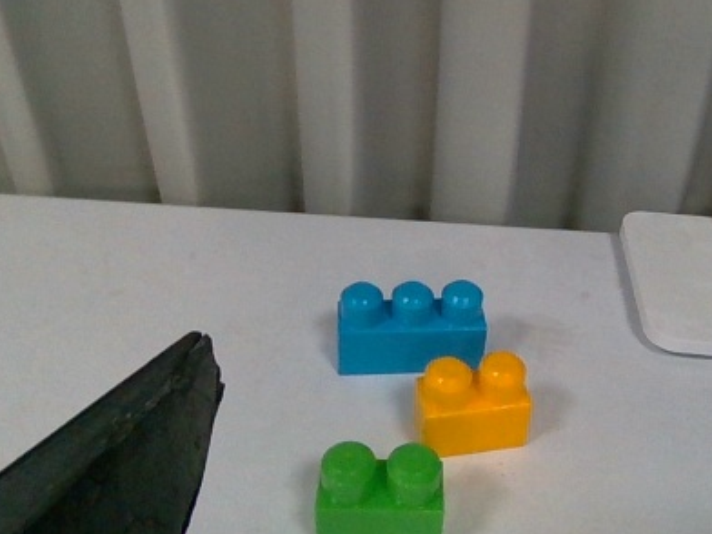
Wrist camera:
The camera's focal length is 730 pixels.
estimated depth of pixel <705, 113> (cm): 60.5
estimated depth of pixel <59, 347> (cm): 53.0
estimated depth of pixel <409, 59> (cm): 64.1
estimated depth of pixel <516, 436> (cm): 43.4
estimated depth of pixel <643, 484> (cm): 41.6
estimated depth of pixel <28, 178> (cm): 73.0
